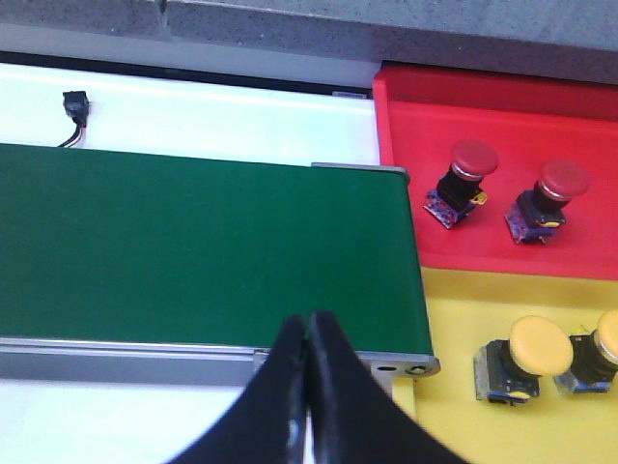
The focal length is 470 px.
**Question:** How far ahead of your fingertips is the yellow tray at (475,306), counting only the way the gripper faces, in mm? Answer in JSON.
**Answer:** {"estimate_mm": 240}

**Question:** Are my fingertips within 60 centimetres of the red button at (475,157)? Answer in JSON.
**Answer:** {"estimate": true}

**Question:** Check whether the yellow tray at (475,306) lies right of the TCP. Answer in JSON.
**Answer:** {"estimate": true}

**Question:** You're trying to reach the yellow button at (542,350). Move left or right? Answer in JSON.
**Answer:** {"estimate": "right"}

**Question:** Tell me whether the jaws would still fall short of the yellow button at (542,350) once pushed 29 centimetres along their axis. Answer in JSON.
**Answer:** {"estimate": false}

